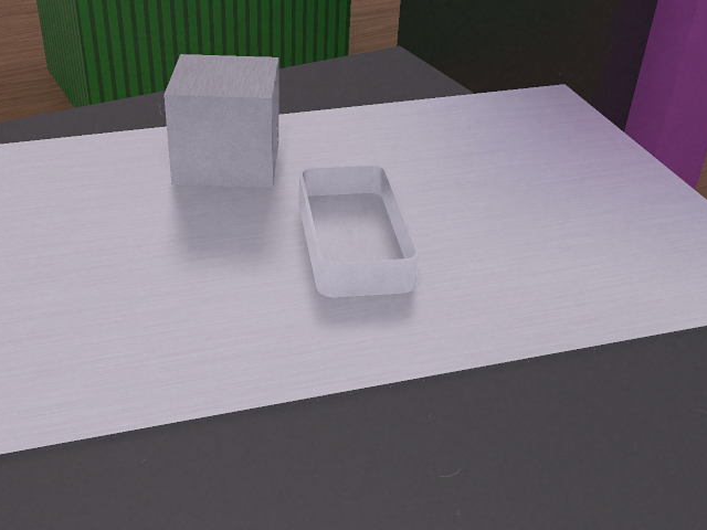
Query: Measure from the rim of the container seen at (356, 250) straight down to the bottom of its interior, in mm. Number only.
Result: 19
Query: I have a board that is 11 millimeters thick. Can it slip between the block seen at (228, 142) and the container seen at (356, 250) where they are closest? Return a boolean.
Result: true
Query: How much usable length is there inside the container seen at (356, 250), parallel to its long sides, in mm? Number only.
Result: 97
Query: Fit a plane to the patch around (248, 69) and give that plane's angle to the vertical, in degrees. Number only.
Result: 90
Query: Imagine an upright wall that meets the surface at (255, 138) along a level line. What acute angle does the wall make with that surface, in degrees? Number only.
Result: 0
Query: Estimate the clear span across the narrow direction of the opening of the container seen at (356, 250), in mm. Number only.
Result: 49
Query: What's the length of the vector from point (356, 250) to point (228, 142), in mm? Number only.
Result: 107
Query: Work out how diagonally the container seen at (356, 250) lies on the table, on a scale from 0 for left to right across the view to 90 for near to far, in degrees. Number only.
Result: 81
